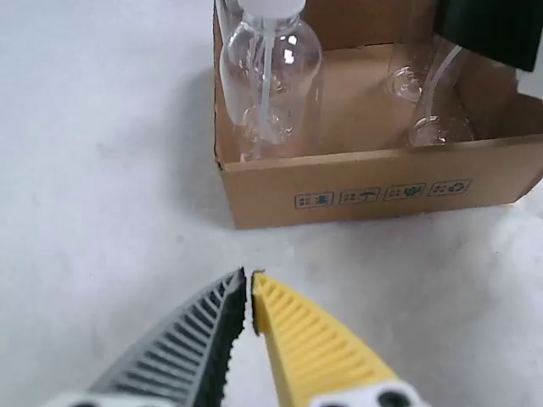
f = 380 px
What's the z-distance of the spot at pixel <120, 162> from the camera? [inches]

9.8 inches

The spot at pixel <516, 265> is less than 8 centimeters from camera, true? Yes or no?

No

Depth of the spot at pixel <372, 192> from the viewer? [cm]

19.9 centimeters

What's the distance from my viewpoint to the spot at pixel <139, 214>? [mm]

226 millimeters

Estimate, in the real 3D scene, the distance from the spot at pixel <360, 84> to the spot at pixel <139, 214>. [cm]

17.5 centimeters

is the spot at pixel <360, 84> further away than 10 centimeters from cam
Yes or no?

Yes

